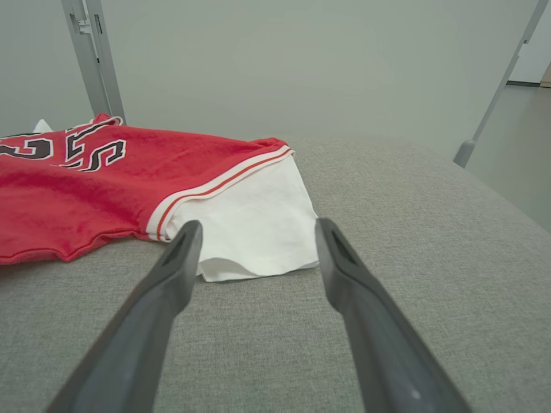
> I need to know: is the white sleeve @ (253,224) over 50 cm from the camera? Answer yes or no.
no
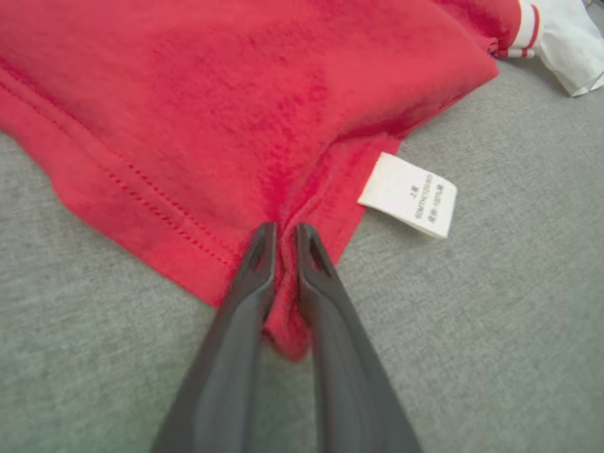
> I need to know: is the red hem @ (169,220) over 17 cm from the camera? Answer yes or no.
no
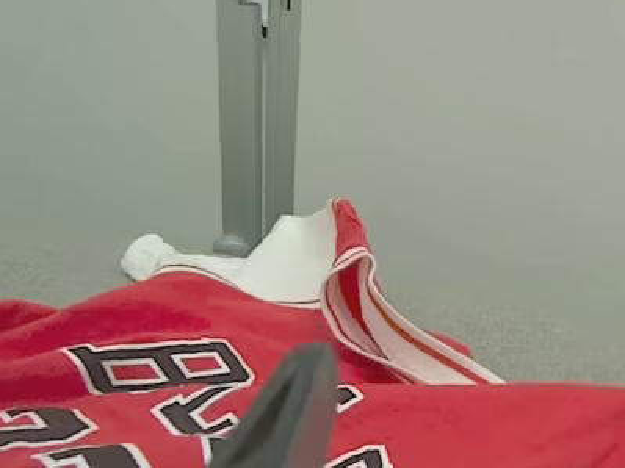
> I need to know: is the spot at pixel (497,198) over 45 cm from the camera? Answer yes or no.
yes
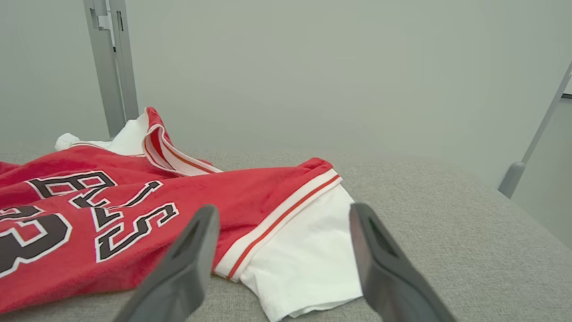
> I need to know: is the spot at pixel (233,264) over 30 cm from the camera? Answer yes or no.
no
